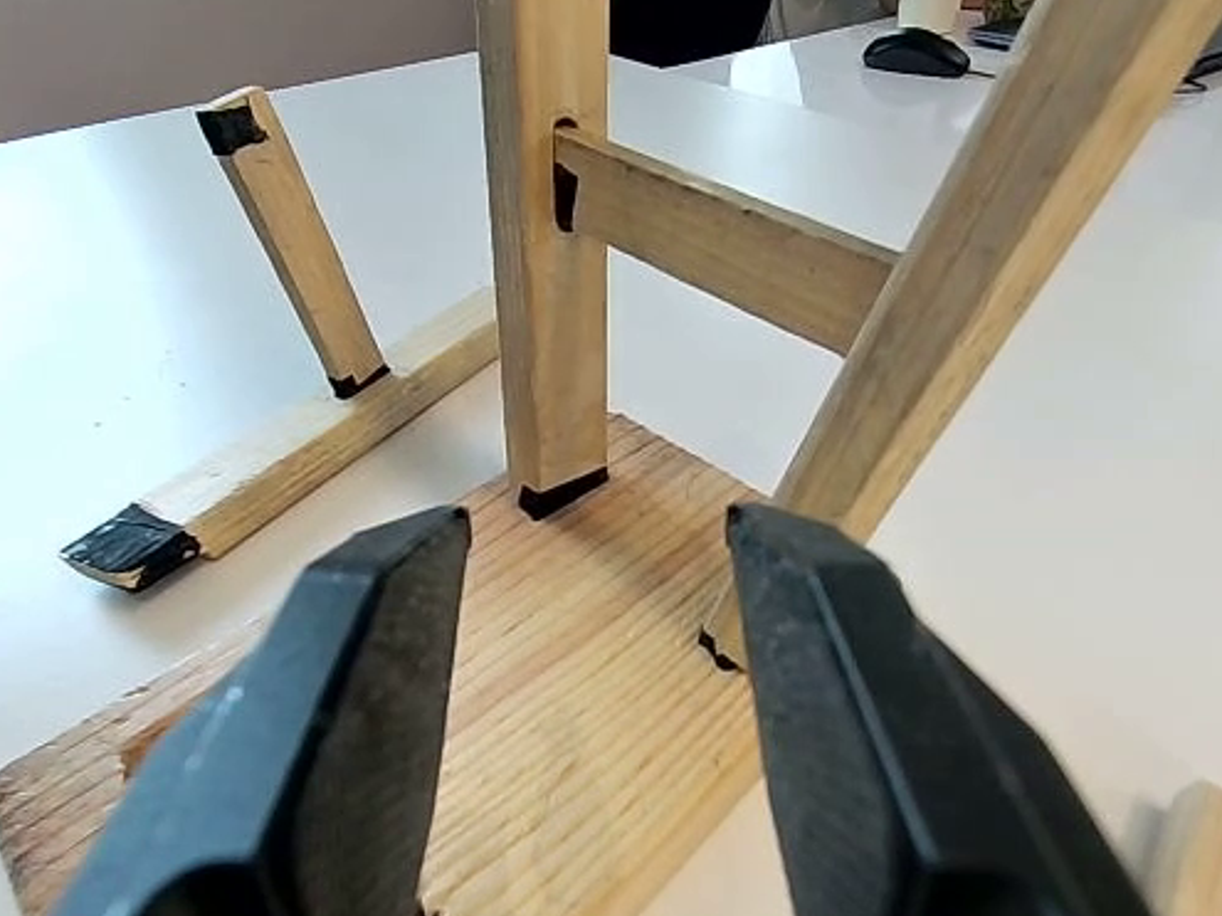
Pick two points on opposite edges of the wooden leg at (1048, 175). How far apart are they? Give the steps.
Actual size ≈ 2.3 cm
Endpoints: (973, 128), (1094, 204)
Apparent size = √((1094 − 973)² + (204 − 128)²) = 143 px
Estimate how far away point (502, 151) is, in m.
0.209
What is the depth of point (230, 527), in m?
0.274
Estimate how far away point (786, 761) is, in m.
0.077
